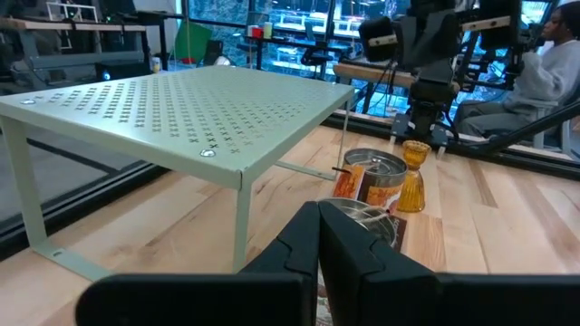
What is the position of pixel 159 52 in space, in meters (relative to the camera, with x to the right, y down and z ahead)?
(-1.624, -1.391, 3.564)

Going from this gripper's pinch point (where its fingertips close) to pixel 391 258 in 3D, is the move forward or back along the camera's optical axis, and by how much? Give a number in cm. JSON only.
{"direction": "back", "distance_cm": 4.5}

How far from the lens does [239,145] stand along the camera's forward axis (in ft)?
0.62

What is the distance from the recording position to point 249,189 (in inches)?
6.62

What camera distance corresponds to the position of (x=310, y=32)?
136.71 inches

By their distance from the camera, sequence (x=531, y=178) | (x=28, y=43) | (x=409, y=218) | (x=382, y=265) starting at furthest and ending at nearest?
(x=28, y=43), (x=531, y=178), (x=409, y=218), (x=382, y=265)

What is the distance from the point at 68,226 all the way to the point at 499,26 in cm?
53.3

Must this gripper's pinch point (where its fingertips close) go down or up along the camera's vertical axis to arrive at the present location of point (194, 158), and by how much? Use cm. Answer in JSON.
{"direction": "up", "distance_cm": 2.3}

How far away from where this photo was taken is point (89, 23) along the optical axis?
2.52 metres

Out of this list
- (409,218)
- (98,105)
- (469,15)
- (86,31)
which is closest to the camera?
(98,105)

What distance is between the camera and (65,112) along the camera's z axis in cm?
20.4

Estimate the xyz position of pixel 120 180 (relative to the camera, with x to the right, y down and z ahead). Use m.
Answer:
(-0.227, 0.020, 0.388)

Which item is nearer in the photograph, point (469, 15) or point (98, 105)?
point (98, 105)

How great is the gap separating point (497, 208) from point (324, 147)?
31.5cm

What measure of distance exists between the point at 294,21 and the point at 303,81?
3469 mm

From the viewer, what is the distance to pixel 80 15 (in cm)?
264.1

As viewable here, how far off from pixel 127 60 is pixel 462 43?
3328 millimetres

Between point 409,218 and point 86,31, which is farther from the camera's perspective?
point 86,31

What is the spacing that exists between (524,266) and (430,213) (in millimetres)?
121

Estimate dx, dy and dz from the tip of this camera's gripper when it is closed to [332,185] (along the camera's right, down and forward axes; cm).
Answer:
(5.4, 1.2, 36.0)

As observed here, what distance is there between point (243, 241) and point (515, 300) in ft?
0.52

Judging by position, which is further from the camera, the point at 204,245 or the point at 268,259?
the point at 204,245

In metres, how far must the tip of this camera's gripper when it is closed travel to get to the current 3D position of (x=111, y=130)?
0.15

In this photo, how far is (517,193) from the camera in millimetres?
509

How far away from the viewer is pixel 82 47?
2756 millimetres

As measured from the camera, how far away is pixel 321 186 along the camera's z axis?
46.3cm

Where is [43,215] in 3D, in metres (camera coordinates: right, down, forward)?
(-0.263, 0.052, 0.308)
